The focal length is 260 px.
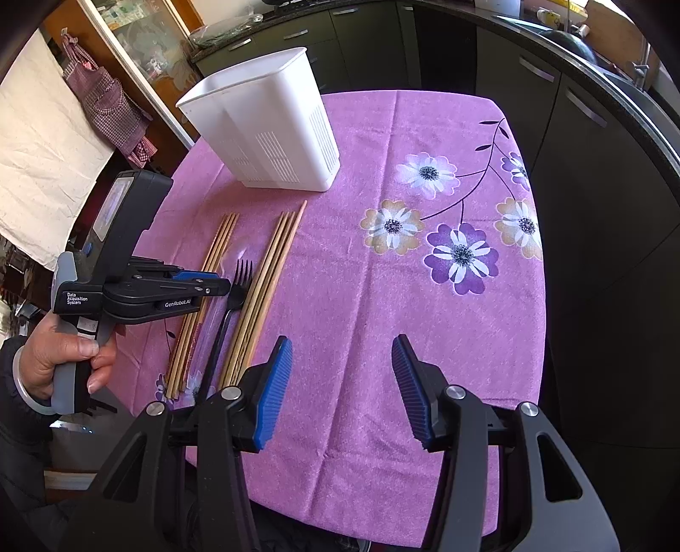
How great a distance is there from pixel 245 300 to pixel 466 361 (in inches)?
8.45

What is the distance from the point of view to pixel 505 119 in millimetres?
277

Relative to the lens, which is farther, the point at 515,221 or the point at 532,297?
the point at 515,221

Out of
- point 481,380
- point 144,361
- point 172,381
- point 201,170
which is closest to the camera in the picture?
point 481,380

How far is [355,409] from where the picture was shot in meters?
0.192

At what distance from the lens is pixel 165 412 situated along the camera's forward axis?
0.199ft

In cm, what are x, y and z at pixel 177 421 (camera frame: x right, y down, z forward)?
(-5.1, 4.5, 6.3)

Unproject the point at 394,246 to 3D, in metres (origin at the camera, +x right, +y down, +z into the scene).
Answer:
(0.053, -0.032, 0.240)

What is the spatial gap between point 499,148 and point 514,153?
0.86 inches

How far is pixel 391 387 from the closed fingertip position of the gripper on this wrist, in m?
0.092

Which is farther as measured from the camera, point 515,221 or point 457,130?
point 457,130

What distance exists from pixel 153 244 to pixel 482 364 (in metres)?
0.464

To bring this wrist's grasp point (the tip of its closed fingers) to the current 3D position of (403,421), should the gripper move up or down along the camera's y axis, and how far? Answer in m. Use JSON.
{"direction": "down", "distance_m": 0.075}

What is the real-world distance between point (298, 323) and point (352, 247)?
0.288ft

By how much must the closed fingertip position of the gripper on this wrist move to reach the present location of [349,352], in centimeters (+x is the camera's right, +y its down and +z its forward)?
(0.8, 2.4, 8.4)

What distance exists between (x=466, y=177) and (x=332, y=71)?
1.621 m

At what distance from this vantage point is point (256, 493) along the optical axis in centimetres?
17.7

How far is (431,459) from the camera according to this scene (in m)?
0.162

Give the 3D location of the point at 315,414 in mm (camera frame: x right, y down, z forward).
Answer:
(-19, 113, 199)

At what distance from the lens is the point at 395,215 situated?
253mm

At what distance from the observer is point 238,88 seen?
161 mm

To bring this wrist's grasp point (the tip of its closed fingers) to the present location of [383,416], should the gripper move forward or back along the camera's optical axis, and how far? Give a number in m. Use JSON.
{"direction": "forward", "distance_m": 0.057}

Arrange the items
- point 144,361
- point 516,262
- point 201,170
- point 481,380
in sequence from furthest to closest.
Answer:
point 201,170, point 144,361, point 516,262, point 481,380

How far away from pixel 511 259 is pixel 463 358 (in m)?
0.104

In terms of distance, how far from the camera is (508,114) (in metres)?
0.562

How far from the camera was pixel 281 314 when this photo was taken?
9.57 inches
